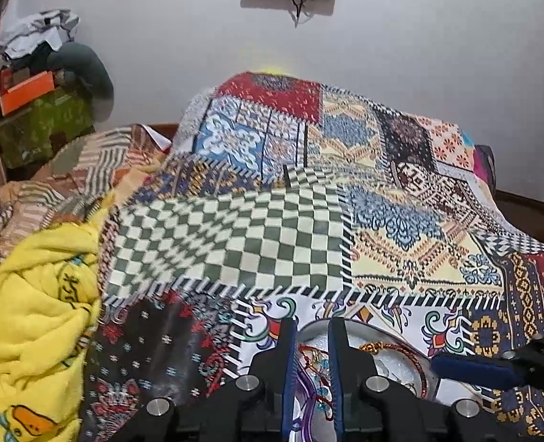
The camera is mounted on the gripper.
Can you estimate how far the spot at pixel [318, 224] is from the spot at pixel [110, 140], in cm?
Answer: Estimated: 85.7 cm.
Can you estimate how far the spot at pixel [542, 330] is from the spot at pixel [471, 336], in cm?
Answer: Estimated: 11.8 cm.
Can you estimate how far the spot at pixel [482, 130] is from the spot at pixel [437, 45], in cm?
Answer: Estimated: 58.7 cm.
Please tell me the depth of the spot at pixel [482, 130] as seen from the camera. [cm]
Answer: Around 132.4 cm.
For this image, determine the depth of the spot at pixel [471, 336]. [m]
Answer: 0.204 m or so.
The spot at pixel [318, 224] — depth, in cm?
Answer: It's roughly 27.0 cm from the lens.
